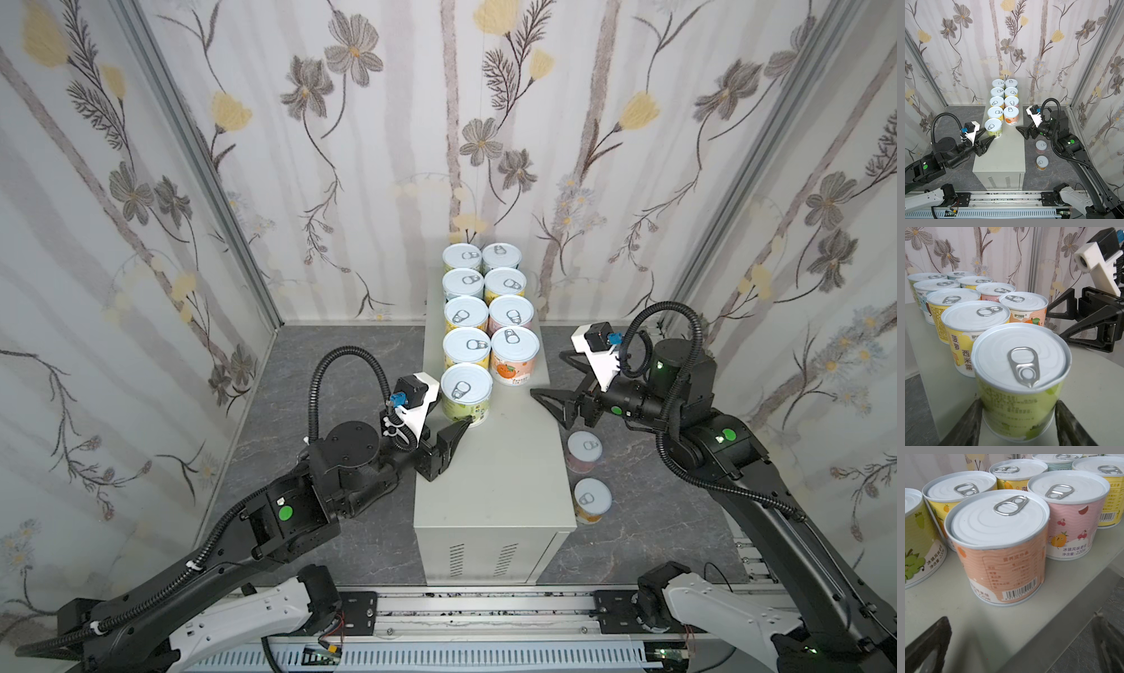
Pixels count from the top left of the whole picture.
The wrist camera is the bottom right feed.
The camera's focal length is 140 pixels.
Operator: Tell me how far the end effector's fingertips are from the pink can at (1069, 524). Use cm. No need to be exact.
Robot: 8
